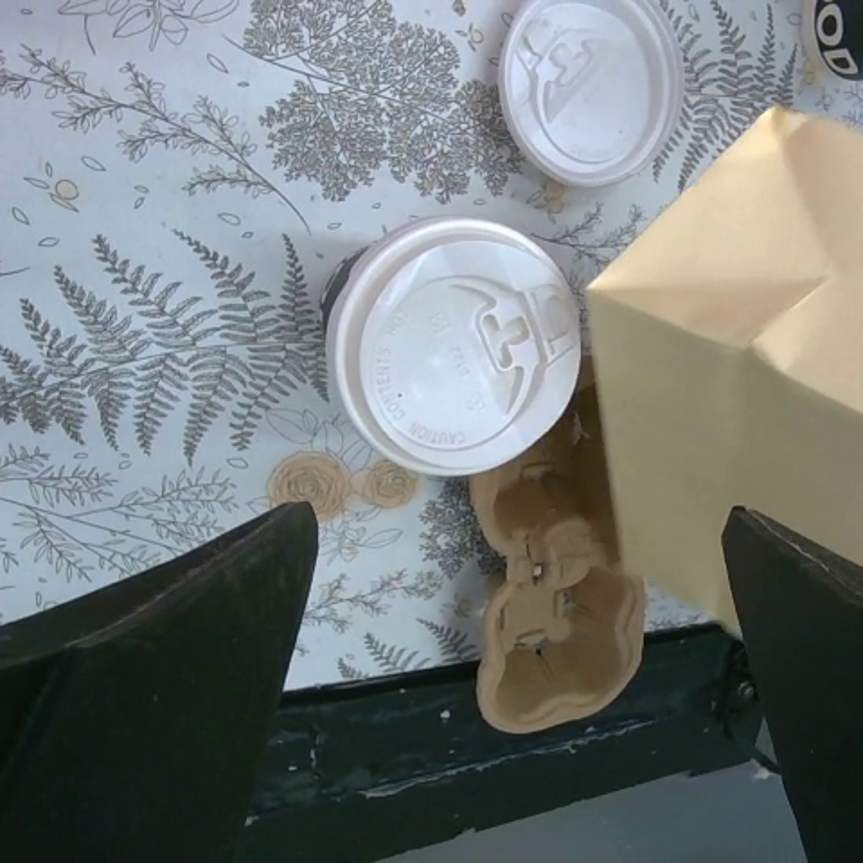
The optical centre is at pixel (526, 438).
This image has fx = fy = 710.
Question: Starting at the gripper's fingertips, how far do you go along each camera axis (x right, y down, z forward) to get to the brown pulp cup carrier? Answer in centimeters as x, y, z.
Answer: 2.4, 9.7, 28.7

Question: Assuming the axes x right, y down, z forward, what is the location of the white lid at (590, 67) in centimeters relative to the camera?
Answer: 3.0, -17.6, 33.3

